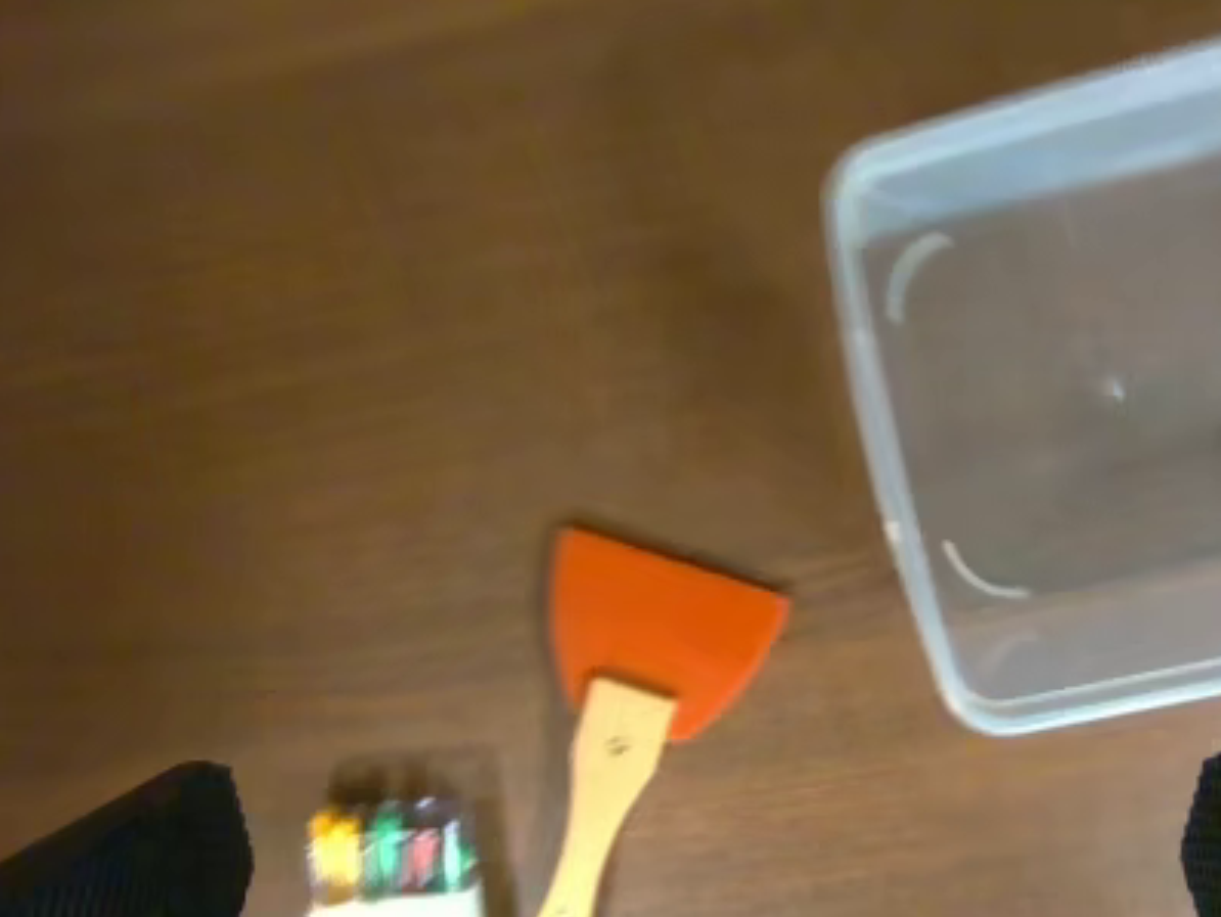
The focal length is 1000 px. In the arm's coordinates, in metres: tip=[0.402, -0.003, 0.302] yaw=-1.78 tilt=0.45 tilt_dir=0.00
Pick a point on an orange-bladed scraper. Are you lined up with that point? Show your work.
Orange-bladed scraper: at (664, 627)
Where the gripper would land: (796, 531)
Gap right in the image ≈ -0.052 m
Gap up in the image ≈ -0.040 m
Image right, in the arm's axes = (cos(yaw), sin(yaw)) = (cos(-1.78), sin(-1.78)) = (-0.208, -0.978)
Image up, in the arm's axes = (-sin(yaw), cos(yaw)) = (0.978, -0.208)
Move = gap right × image right + gap up × image up = -0.052 × (-0.208, -0.978) + (-0.040) × (0.978, -0.208) = (-0.028, 0.059) m
Target = tip + move = (0.402, -0.003) + (-0.028, 0.059) = (0.374, 0.056) m
Length of the move = √((-0.028)² + 0.059²) = 0.065 m
Lined up (within 0.02 m)? 0.065 ≥ 0.02, so no
